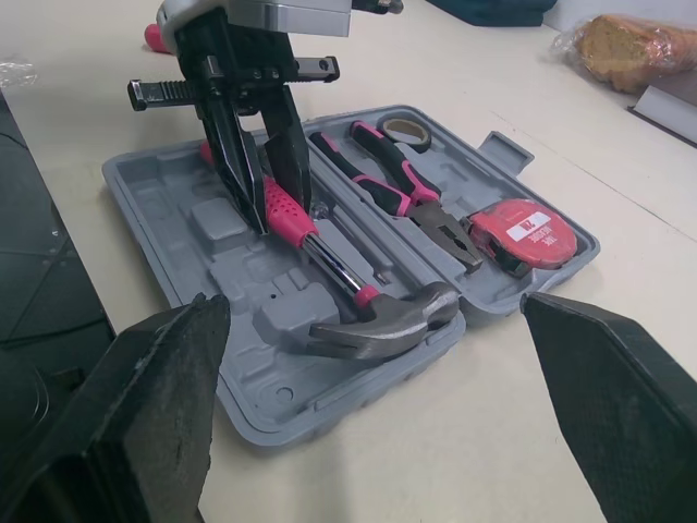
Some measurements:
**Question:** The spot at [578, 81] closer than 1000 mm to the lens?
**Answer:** Yes

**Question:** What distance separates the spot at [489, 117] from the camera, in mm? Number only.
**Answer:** 459

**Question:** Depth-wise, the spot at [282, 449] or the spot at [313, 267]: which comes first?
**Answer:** spot at [282, 449]

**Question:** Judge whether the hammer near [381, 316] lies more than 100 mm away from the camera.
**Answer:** Yes

